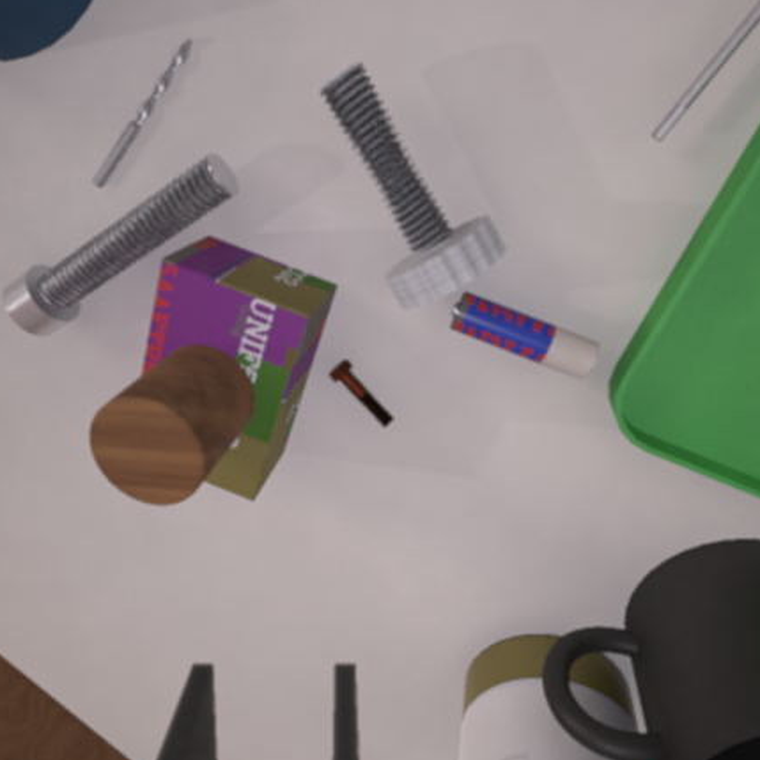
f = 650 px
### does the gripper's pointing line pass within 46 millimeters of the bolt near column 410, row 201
nope

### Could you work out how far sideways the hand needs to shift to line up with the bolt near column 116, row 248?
71 millimeters left

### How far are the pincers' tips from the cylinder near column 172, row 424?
102 millimeters

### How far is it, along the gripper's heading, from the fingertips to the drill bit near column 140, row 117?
158 millimeters

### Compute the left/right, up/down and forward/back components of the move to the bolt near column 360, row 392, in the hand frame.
17 millimeters right / 22 millimeters up / 160 millimeters forward

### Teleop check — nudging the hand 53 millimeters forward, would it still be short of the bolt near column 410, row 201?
yep

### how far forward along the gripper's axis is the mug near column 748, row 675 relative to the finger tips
91 millimeters

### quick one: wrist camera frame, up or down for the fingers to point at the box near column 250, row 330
up

